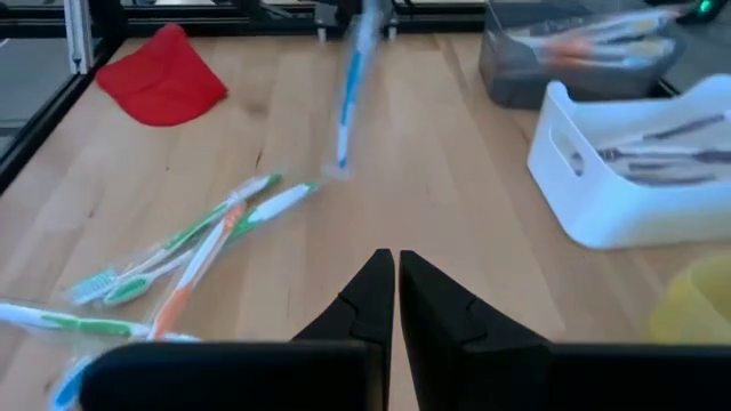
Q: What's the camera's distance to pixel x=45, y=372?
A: 23.5 cm
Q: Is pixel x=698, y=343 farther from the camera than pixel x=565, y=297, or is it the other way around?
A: pixel x=565, y=297
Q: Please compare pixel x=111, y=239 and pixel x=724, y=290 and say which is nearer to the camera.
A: pixel x=724, y=290
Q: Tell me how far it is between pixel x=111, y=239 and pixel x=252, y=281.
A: 13.1 cm
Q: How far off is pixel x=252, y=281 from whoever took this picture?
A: 28.4 cm
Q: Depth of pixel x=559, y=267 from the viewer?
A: 29.8 cm
